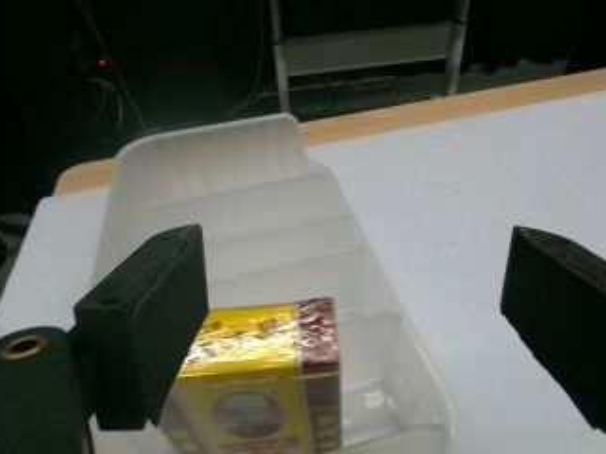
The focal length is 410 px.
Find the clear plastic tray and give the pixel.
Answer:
(228, 190)

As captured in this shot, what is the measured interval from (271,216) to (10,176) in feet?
4.029

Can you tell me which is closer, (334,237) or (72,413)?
(72,413)

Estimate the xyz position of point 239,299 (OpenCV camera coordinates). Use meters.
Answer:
(-0.036, 0.042, 0.239)

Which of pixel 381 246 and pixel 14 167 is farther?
pixel 14 167

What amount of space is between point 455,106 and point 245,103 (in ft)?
4.624

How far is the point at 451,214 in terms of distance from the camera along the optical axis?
339mm

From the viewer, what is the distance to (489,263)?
29.7 cm

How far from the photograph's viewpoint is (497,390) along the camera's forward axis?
0.746ft

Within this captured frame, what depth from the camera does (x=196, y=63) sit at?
4.717 ft

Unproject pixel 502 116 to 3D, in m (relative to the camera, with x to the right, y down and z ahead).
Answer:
(0.226, -0.125, 0.456)

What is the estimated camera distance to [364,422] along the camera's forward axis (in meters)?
0.218

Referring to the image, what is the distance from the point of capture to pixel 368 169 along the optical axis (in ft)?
1.307

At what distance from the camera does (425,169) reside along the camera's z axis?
1.284 ft

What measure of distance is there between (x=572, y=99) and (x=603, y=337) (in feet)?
1.697

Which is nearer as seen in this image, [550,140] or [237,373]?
[237,373]

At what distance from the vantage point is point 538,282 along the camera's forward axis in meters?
0.084

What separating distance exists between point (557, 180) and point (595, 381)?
1.150ft
